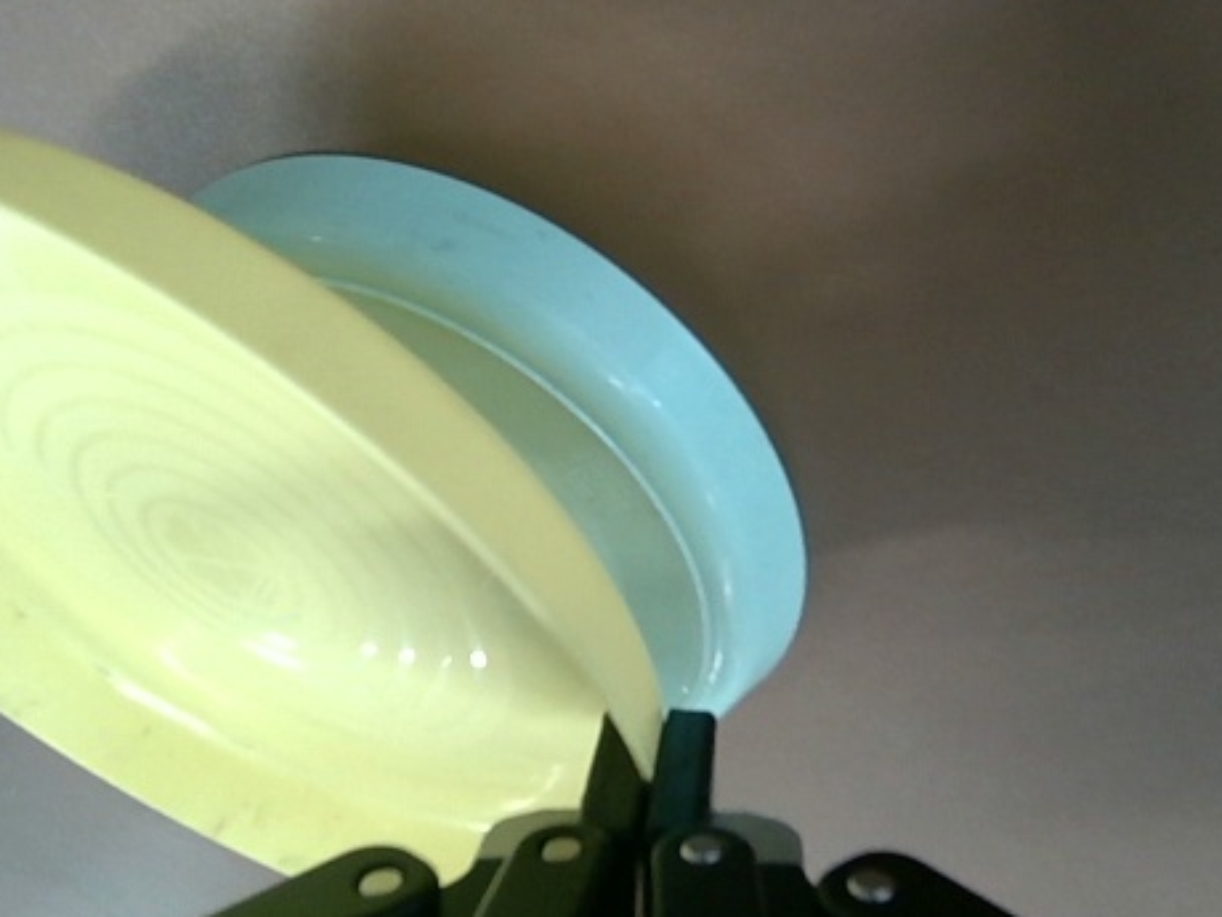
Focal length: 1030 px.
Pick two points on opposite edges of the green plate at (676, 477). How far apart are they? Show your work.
Real span: about 13.9 cm
Edge pixels: (342, 157), (791, 636)
Span in pixels = sqrt((791 - 342)^2 + (636 - 157)^2) = 657 px
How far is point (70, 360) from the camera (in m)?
0.153
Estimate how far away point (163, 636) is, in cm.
20.6
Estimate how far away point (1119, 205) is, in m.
0.159
